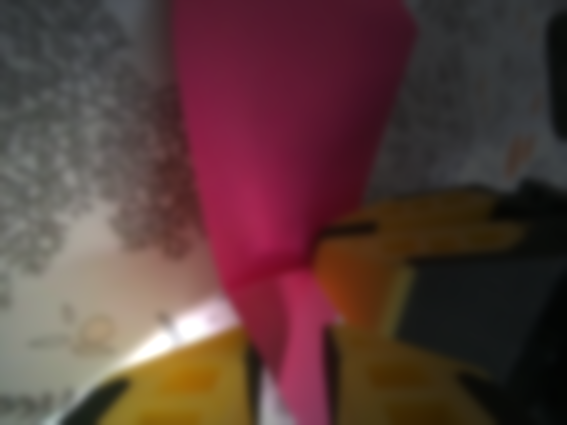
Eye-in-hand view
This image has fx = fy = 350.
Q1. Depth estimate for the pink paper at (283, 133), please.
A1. That's 0.108 m.

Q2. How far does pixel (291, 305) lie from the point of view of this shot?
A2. 0.119 m, roughly.

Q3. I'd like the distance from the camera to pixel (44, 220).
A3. Somewhere near 0.073 m.

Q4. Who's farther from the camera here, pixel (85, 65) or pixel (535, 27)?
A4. Pixel (535, 27), I'd say.

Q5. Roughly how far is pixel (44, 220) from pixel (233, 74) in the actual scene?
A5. roughly 0.057 m

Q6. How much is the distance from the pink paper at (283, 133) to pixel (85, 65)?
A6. I get 0.055 m.

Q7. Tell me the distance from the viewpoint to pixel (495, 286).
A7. The depth is 0.087 m.

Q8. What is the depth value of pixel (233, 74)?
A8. Pixel (233, 74) sits about 0.091 m away.

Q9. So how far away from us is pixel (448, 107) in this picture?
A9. Roughly 0.186 m from the viewpoint.

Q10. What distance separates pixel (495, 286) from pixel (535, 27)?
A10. Just about 0.261 m.

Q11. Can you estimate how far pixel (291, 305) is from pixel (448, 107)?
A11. Somewhere around 0.141 m.

